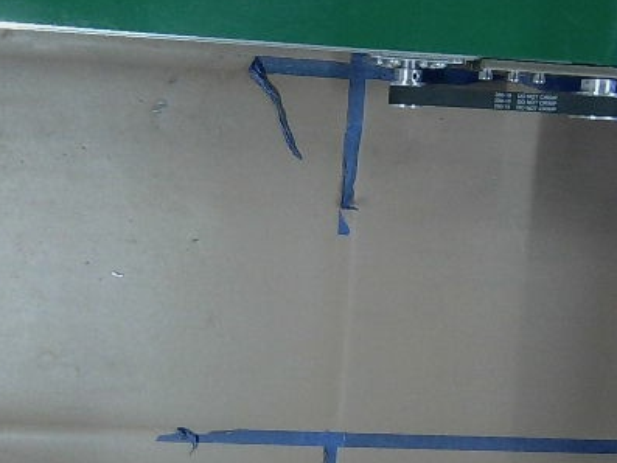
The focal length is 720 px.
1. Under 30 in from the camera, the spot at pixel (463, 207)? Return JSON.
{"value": true}
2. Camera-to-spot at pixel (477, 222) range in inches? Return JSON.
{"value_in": 17.9}
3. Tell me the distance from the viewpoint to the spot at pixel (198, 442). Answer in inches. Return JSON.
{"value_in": 18.9}
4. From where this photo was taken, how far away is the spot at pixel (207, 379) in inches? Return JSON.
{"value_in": 18.6}
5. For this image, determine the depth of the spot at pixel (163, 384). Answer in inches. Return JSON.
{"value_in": 18.6}
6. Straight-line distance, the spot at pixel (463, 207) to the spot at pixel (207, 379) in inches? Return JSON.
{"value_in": 7.8}
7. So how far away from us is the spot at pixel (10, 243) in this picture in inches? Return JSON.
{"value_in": 17.9}
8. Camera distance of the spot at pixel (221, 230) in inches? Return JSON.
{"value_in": 17.9}
